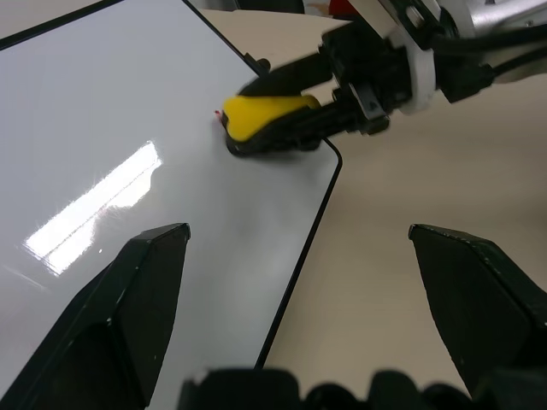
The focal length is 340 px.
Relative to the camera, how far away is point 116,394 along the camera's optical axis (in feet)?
0.21

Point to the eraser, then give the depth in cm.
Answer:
(266, 115), 20.6 cm

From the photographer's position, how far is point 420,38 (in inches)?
6.52

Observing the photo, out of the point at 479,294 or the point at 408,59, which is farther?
the point at 408,59

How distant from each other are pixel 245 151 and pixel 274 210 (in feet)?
0.13

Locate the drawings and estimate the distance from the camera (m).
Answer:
(215, 113), 0.222 m

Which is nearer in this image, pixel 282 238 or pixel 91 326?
pixel 91 326

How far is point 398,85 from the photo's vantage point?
189 mm

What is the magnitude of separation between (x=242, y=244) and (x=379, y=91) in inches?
4.58

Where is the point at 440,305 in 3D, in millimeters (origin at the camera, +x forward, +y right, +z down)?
(86, 43, 26)

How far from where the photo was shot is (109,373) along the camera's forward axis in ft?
0.20

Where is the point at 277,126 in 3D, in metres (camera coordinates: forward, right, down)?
(0.200, 0.002, -0.047)

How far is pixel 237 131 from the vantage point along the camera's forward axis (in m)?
0.20

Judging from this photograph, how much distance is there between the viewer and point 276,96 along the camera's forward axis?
0.21 meters

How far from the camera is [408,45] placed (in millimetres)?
175

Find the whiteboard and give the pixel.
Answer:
(111, 145)

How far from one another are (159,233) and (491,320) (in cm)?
7.9

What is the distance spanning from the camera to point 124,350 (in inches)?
2.42
